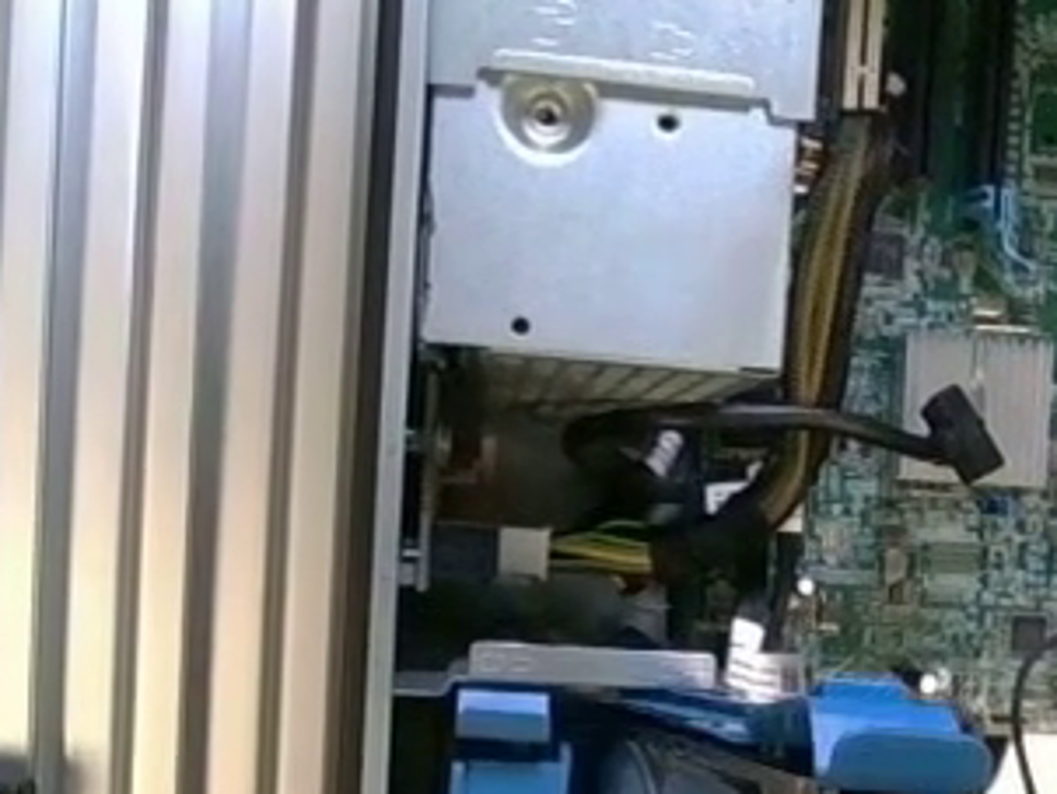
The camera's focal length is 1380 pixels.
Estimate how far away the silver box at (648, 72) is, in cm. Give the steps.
True span ≈ 6.6 cm
Edges: (433, 62), (817, 81)
Span in the image = sqrt((817 - 433)^2 + (81 - 62)^2) = 384 px
Depth = focal length * true span / span in the image = 1380 * 6.6 / 384 = 23.7 cm
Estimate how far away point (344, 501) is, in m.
0.401
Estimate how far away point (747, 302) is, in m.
0.242
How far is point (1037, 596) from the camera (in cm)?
41.2
